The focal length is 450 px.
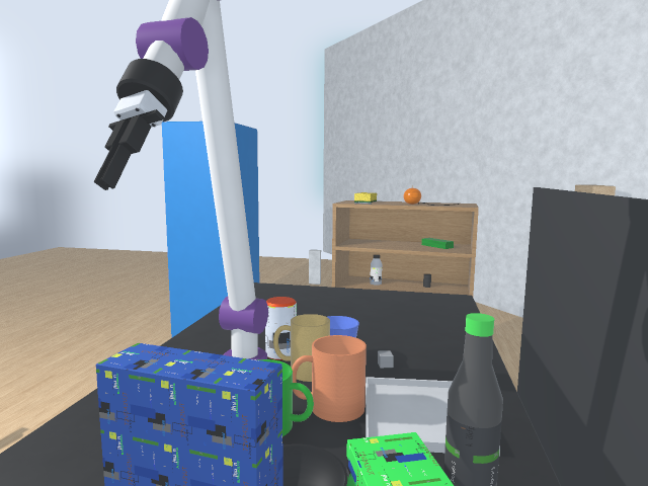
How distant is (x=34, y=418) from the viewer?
6.080ft

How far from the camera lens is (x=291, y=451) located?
57.7 centimetres

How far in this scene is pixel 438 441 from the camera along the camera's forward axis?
0.634 metres

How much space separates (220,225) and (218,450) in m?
0.461

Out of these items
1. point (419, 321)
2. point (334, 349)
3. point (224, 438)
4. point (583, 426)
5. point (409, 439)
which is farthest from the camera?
point (419, 321)

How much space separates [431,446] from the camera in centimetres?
63.4

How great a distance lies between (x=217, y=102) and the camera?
715 millimetres

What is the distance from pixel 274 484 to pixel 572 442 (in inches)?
32.95

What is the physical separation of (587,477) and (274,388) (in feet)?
2.679

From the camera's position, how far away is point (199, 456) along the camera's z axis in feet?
1.312

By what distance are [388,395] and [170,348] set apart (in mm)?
457

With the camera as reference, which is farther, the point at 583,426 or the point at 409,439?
the point at 583,426

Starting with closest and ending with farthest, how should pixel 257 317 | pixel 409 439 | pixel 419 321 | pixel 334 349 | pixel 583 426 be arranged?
1. pixel 409 439
2. pixel 334 349
3. pixel 257 317
4. pixel 583 426
5. pixel 419 321

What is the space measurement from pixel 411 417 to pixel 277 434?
1.183ft

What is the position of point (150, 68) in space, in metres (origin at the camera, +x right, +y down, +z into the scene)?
(-0.218, -0.220, 0.565)

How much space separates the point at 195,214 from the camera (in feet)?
8.151

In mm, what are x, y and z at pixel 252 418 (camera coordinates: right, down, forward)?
(-60, 147, 377)

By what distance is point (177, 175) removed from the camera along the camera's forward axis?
2.472 m

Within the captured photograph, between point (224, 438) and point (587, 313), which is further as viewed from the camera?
point (587, 313)

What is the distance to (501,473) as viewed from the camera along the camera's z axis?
59.2 centimetres

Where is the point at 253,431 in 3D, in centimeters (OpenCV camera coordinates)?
(-5.9, 15.9, 37.9)

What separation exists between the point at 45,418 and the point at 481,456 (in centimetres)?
195.9

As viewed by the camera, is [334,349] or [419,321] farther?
[419,321]
